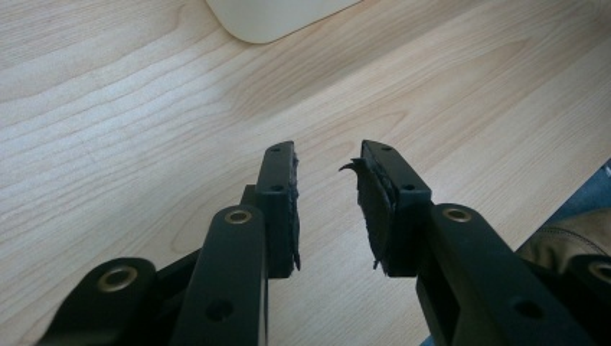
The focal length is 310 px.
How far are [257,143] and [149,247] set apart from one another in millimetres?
82

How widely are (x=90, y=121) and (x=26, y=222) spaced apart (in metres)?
0.059

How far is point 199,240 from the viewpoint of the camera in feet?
0.561

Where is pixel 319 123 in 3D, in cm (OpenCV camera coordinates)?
(0.9, -3.2, 20.3)

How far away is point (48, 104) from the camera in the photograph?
0.167 m

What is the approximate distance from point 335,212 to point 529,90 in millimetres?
201

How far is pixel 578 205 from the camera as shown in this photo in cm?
32.5

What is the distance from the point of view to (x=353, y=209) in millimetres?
196

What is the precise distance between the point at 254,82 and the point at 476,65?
0.582ft

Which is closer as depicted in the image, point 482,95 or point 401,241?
point 401,241

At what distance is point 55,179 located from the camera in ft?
0.525

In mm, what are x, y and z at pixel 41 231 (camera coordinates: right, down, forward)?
(-131, 29, 154)

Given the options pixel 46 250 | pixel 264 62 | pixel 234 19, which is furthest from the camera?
pixel 264 62

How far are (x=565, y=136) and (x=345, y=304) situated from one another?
23.1 cm

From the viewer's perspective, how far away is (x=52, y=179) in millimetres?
160

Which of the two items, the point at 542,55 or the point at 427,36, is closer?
the point at 427,36

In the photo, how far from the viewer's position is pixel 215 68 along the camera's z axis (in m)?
0.194

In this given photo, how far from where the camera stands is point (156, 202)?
0.170 meters

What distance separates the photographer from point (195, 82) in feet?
0.619

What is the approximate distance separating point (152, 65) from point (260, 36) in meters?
0.067

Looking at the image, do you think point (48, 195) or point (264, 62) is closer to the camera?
point (48, 195)

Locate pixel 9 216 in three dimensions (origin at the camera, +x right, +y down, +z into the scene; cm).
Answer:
(-14.5, 2.1, 15.2)

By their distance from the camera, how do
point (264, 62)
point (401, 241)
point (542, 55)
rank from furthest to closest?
point (542, 55)
point (264, 62)
point (401, 241)
